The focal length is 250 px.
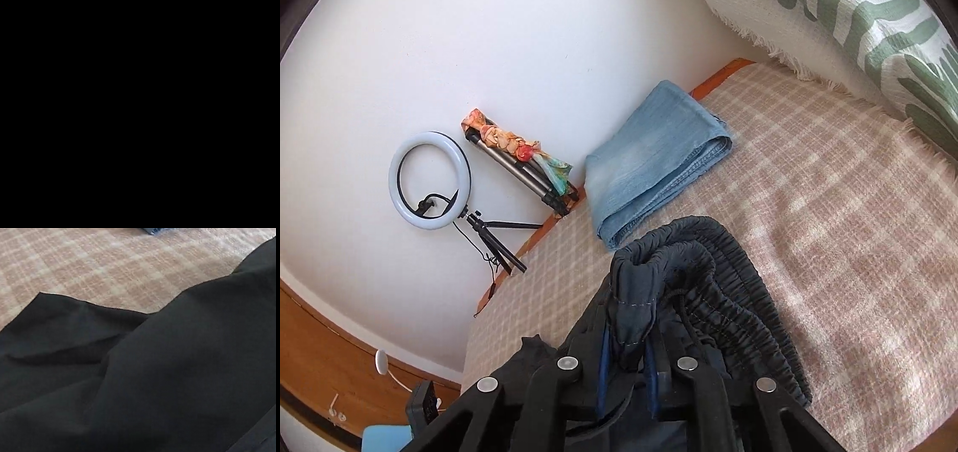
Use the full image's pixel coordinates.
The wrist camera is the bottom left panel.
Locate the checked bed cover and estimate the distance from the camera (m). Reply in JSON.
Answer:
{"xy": [18, 269], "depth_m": 0.259}

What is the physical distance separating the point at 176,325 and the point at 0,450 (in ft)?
0.47

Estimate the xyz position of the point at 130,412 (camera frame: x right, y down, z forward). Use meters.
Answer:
(-0.005, 0.043, 0.142)

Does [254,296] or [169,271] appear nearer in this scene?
[254,296]

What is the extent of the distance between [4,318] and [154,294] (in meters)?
0.14

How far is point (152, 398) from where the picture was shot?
0.15 m

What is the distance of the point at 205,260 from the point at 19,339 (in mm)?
229

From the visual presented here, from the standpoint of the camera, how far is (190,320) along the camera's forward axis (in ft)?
0.57

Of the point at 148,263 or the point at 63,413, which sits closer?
the point at 63,413

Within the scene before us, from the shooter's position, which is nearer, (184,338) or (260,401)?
(260,401)

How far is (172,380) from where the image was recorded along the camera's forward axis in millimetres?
154

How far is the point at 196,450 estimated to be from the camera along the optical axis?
5.28 inches

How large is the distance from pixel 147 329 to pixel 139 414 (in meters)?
0.06

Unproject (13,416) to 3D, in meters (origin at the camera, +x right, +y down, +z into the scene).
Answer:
(-0.078, 0.042, 0.133)

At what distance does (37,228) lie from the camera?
326mm

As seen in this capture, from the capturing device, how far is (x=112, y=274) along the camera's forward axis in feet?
0.84

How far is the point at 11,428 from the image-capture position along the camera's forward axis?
0.425ft

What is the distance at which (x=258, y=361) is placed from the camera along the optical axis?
15.7cm
